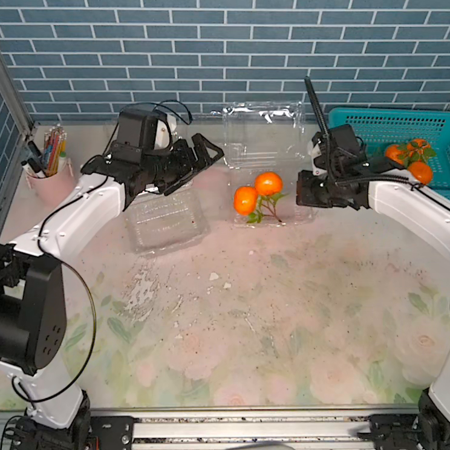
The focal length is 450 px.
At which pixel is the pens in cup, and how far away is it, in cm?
(43, 162), 100.1 cm
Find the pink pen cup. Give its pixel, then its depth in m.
(46, 189), 1.009 m
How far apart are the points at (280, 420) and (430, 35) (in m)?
0.90
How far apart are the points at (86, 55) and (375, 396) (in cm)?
96.4
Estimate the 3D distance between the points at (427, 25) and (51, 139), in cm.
89.9
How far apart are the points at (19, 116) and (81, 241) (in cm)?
79.0
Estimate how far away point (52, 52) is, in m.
1.09
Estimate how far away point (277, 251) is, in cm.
99.1
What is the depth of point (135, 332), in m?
0.87
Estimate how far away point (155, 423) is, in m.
0.78
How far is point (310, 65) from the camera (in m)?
1.12
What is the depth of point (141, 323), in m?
0.88
